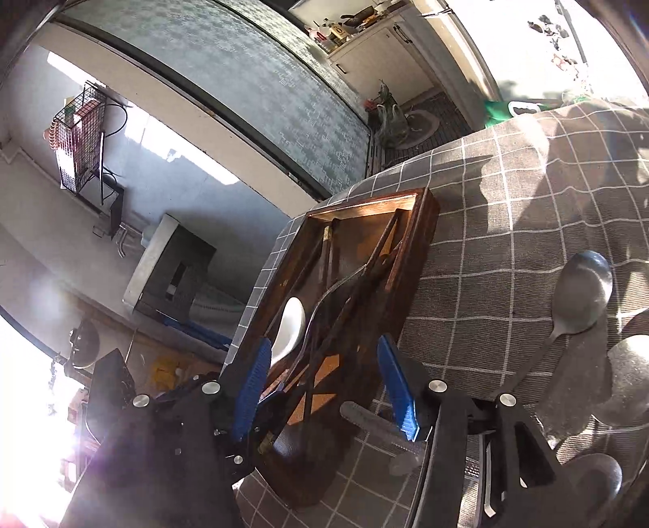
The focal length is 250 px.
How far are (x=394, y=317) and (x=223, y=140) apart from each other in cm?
66.9

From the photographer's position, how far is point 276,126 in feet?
2.71

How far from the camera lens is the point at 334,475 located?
0.474 ft

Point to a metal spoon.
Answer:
[584,293]

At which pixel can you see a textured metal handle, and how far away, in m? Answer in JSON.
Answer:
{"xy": [377, 418], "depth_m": 0.130}

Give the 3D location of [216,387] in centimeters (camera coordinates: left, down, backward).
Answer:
(3.7, 3.9, -7.4)

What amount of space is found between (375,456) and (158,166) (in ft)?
2.73

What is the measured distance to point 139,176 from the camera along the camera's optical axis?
625mm

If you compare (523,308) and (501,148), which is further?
(501,148)

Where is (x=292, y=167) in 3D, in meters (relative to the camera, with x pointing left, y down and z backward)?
(0.112, -0.373, -0.821)

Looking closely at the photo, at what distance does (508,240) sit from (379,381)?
14.0 centimetres

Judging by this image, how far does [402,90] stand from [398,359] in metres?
2.08

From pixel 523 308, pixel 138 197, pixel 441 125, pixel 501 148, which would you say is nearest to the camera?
pixel 523 308

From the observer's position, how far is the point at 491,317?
132 mm

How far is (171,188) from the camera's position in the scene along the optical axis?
666mm

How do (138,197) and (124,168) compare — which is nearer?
(124,168)

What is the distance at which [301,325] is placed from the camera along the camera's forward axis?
0.718 feet

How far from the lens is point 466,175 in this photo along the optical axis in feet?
0.65

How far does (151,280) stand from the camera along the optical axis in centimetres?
71.7
